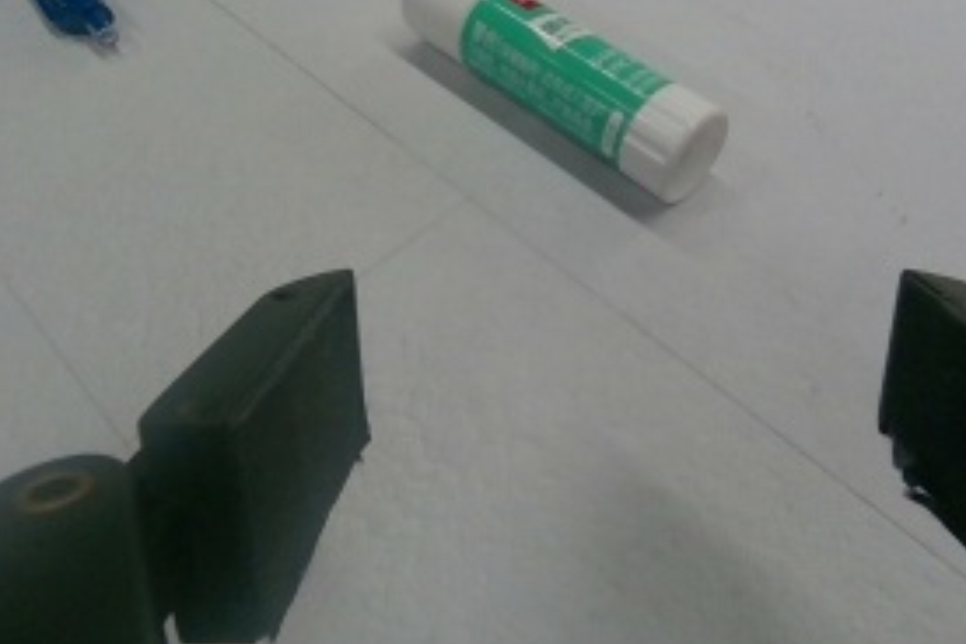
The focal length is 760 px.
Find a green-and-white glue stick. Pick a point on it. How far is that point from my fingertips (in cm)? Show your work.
Where the fingertips would meet: at (615, 319), depth ≈ 11.2 cm
Green-and-white glue stick: at (565, 75), depth ≈ 18.6 cm
Ahead = object depth − fingertip depth = 18.6 − 11.2 = 7.4 cm
Right of the fingertips ≈ -0.6 cm
Down from the fingertips ≈ -5.5 cm
Total distance = √(ahead² + right² + down²) = √(7.4² + (-0.6)² + (-5.5)²) = 9.2 cm
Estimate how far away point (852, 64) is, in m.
0.226
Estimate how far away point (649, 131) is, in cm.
17.6
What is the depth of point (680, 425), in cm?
15.6
